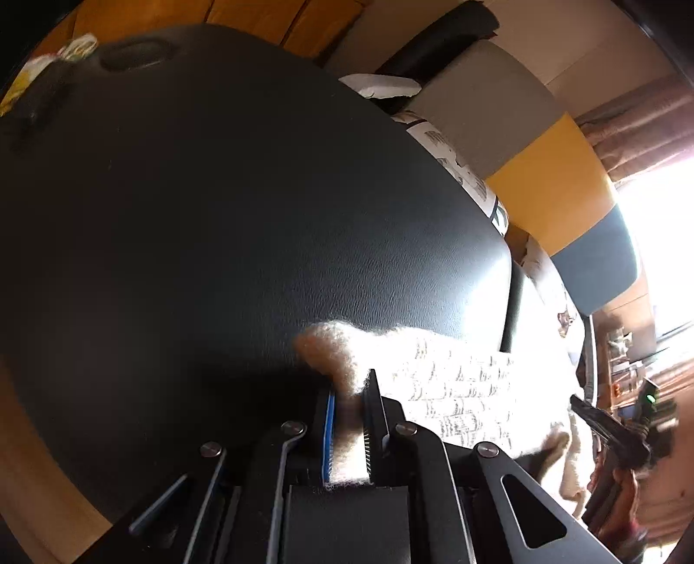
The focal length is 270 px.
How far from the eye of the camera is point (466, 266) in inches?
11.61

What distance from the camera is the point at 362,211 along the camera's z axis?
0.765ft

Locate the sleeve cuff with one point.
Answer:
(329, 347)

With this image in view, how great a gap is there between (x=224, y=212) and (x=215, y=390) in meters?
0.12

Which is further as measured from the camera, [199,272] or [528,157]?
[528,157]

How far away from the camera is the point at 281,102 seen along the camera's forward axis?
0.24 meters

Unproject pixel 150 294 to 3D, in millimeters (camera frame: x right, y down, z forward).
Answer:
(-113, -4, 121)

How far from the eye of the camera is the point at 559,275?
2.451 feet

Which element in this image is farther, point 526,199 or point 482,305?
point 526,199

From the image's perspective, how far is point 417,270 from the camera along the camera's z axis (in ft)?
0.80

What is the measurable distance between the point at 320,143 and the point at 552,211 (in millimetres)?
879

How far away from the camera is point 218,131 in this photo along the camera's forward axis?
0.604ft

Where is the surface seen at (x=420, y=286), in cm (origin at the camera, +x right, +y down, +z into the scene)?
(6.7, -1.3, 23.8)

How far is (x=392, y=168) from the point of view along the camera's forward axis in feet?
0.95

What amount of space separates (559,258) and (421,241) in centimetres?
88.4

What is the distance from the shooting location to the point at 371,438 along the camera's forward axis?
0.08m

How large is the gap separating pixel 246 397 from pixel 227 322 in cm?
4.4

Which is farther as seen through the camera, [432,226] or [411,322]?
[432,226]
